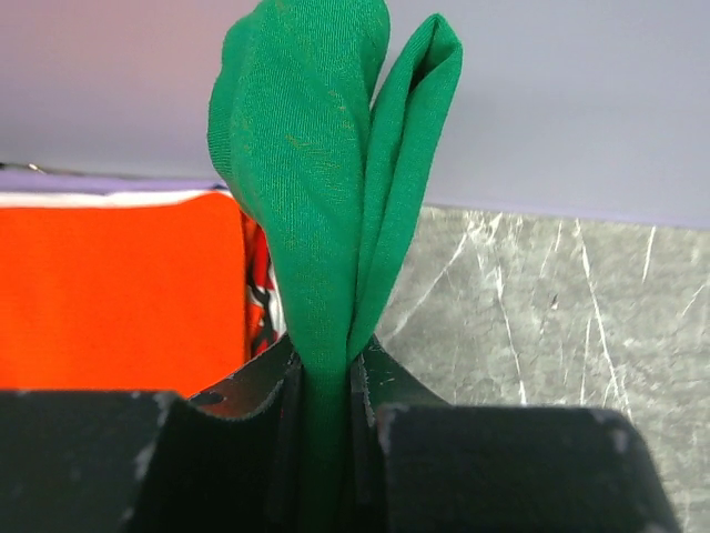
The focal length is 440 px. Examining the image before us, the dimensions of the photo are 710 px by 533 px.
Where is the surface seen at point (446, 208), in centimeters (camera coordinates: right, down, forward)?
(9.3, -6.1, 43.4)

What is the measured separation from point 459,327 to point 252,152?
1.137ft

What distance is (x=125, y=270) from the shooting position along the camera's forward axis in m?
0.29

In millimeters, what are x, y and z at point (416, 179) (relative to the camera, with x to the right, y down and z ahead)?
(16, -22, 107)

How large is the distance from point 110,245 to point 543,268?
0.38 m

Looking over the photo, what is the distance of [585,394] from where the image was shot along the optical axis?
41.4 centimetres

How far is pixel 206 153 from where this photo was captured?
13.75 inches

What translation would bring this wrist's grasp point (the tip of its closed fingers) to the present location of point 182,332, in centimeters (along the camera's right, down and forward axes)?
(-10.7, 2.4, 13.6)

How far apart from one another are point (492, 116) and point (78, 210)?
0.941 ft

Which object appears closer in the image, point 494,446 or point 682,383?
point 494,446

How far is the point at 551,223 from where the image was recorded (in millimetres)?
448

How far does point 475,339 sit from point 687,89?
246 mm

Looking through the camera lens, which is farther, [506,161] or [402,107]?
[506,161]

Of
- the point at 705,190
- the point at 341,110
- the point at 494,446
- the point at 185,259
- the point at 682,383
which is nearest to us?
the point at 494,446

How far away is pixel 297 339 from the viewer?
0.10m

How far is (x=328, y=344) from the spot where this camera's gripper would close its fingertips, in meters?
0.05

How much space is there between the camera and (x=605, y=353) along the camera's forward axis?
42.6 cm

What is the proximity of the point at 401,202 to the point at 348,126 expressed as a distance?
0.02 metres

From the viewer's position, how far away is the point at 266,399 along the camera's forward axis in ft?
0.24

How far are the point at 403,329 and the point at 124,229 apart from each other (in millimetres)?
243

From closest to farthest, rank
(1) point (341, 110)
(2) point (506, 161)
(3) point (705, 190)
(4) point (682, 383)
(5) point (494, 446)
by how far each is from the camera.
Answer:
1. (5) point (494, 446)
2. (1) point (341, 110)
3. (2) point (506, 161)
4. (3) point (705, 190)
5. (4) point (682, 383)

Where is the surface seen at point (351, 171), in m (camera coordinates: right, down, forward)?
(-0.001, -0.023, 0.100)

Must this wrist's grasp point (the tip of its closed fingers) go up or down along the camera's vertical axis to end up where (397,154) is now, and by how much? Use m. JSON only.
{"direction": "up", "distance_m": 0.046}

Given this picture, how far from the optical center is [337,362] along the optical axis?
0.10m

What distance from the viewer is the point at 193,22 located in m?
0.24

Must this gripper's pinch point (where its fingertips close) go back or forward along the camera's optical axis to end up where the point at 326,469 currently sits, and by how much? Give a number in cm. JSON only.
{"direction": "back", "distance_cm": 5.4}

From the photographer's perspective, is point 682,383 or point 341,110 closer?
point 341,110
